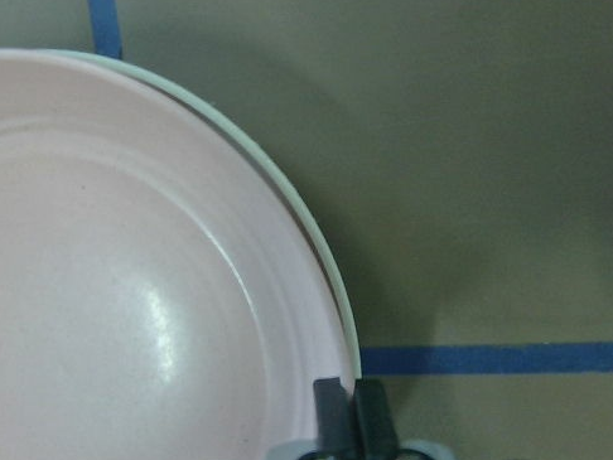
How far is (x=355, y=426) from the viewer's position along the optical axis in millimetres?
135

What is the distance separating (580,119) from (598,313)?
0.195 feet

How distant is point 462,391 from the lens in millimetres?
195

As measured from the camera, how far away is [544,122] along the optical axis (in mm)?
173

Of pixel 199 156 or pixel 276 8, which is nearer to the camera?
pixel 199 156

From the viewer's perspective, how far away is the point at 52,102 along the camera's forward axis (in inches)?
6.50

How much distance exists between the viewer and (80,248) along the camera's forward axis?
18.0 cm

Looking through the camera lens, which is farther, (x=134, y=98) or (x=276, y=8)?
(x=276, y=8)

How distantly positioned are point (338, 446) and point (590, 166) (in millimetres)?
111

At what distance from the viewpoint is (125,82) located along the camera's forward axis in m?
0.152

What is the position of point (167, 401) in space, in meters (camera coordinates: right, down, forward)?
(-0.043, 0.053, 0.183)

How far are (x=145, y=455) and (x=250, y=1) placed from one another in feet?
0.486

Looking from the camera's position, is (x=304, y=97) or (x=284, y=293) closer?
(x=284, y=293)

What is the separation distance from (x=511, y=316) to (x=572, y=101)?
2.69 inches

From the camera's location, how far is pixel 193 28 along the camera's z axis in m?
0.191

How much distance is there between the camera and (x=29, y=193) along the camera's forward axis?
0.179 metres

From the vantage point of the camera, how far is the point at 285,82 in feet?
0.615

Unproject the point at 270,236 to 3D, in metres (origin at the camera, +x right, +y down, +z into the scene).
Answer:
(-0.010, 0.002, 0.162)

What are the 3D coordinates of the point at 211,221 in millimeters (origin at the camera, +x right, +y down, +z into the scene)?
(-28, -3, 170)

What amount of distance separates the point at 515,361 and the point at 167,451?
4.47 inches

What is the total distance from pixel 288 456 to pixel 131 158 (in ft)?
0.303
